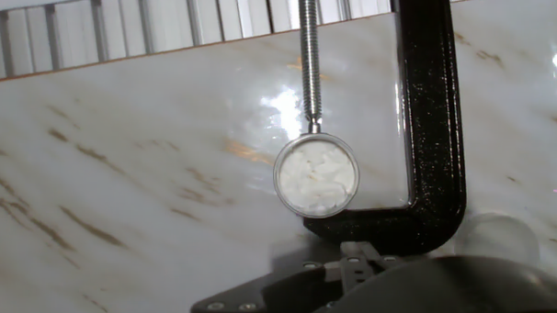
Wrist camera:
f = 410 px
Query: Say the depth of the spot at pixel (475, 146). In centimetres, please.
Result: ~36.8 cm
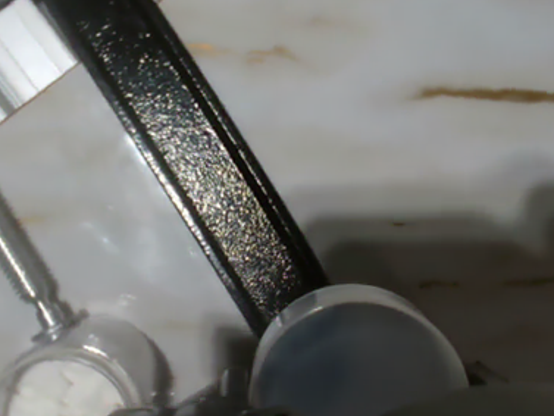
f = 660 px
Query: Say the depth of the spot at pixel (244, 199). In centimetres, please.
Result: ~32.5 cm
